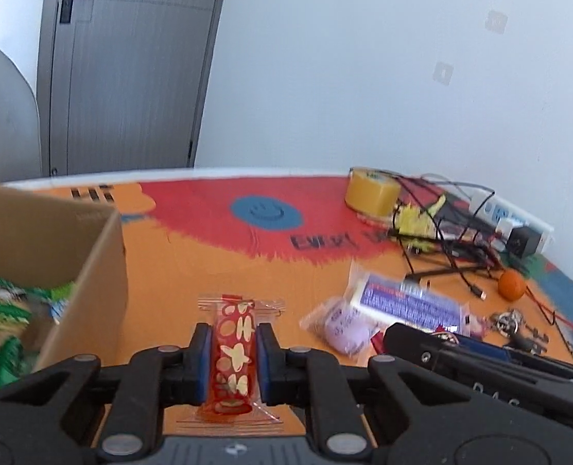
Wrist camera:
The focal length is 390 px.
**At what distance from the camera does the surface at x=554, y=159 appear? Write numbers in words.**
Six hundred fifty-three millimetres.

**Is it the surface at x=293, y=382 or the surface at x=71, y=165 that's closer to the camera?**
The surface at x=293, y=382.

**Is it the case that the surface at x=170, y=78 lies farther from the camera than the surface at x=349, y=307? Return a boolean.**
True

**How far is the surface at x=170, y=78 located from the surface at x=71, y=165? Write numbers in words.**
Six hundred eighty-four millimetres.

